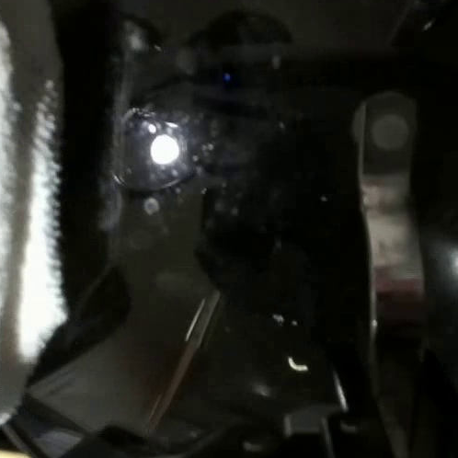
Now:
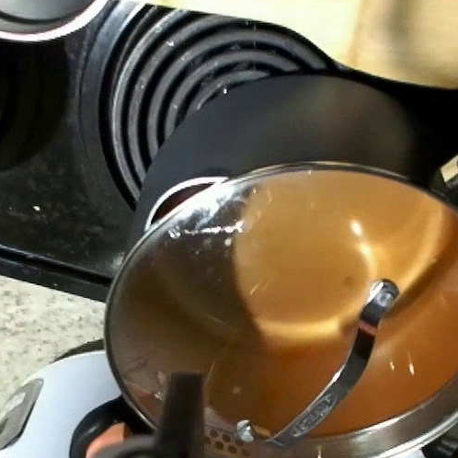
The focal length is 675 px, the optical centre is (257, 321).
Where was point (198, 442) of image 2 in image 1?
on the gripper
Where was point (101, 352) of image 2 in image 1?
out of view
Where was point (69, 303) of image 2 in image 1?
out of view
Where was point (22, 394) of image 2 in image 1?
out of view
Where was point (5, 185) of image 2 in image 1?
out of view
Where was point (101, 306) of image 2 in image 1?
out of view
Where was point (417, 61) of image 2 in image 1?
out of view
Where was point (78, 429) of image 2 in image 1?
out of view
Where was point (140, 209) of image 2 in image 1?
out of view
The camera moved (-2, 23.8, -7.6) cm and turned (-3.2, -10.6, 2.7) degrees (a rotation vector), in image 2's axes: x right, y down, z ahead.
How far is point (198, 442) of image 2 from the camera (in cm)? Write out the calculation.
In image 1: it moves with the camera, so can't triangulate
Estimated depth ≈ 13.3 cm
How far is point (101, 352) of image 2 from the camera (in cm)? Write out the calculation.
In image 1: out of view, so can't triangulate
Estimated depth ≈ 58.8 cm
